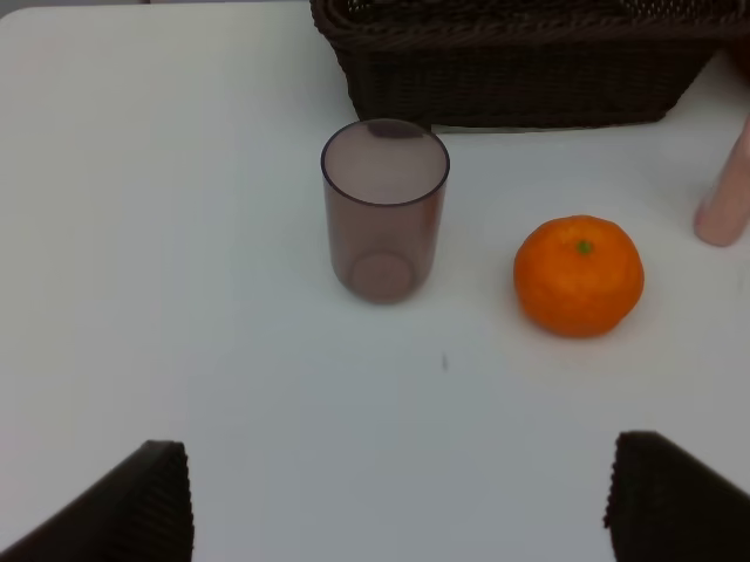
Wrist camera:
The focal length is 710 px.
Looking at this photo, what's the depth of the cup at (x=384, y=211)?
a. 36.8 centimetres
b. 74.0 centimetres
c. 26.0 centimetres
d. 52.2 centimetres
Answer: a
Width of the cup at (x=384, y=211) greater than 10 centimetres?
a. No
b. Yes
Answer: a
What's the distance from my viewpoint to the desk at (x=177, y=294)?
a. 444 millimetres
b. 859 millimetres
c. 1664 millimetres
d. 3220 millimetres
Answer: a
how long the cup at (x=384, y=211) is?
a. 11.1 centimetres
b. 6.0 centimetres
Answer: a
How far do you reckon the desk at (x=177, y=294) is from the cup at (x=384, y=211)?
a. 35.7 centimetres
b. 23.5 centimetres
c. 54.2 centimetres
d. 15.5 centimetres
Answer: d
